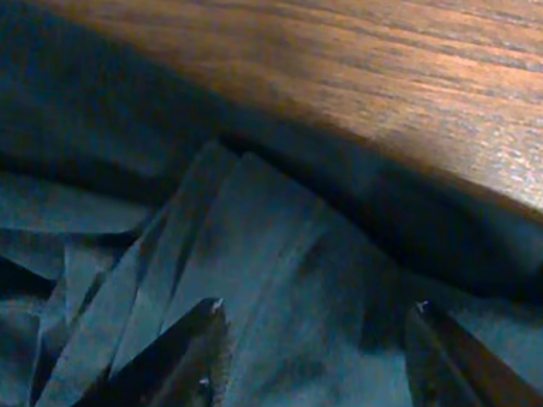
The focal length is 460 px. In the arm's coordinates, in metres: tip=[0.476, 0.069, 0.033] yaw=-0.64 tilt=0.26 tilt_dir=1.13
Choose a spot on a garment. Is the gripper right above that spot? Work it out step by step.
Garment: pixel (92, 198)
Going straight down, the gripper lands at: (321, 277)
Offset right in the image ≈ -0.062 m
Offset up in the image ≈ 0.018 m
Image right, in the arm's axes = (cos(yaw), sin(yaw)) = (cos(-0.64), sin(-0.64)) = (0.802, -0.597)
Image up, in the arm's axes = (-sin(yaw), cos(yaw)) = (0.597, 0.802)
Move = offset right × image right + offset up × image up = -0.062 × (0.802, -0.597) + 0.018 × (0.597, 0.802) = (-0.039, 0.051) m
Goal = tip + move = (0.476, 0.069) + (-0.039, 0.051) = (0.437, 0.120) m
Length of the move = √((-0.039)² + 0.051²) = 0.064 m
Lined up (within 0.02 m)? 0.064 ≥ 0.02, so no
